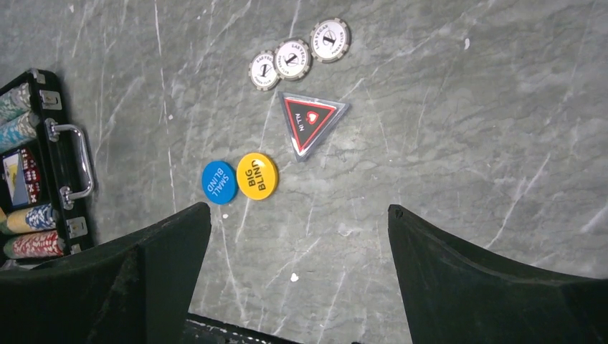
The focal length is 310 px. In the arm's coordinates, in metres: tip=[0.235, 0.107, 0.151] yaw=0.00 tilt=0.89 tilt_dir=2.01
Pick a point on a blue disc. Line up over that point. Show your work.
Blue disc: at (218, 179)
Spot straight below the gripper: (380, 179)
Gap right in the image ≈ -0.182 m
Gap up in the image ≈ -0.009 m
Image right, in the arm's axes = (cos(yaw), sin(yaw)) = (cos(0.00), sin(0.00)) = (1.000, 0.000)
Image up, in the arm's axes = (-sin(yaw), cos(yaw)) = (0.000, 1.000)
Move = gap right × image right + gap up × image up = -0.182 × (1.000, 0.000) + (-0.009) × (0.000, 1.000) = (-0.182, -0.009) m
Target = tip + move = (0.235, 0.107) + (-0.182, -0.009) = (0.053, 0.098) m
Distance to move = √((-0.182)² + (-0.009)²) = 0.182 m
Lined up to begin with (within 0.02 m)? 0.182 ≥ 0.02, so no
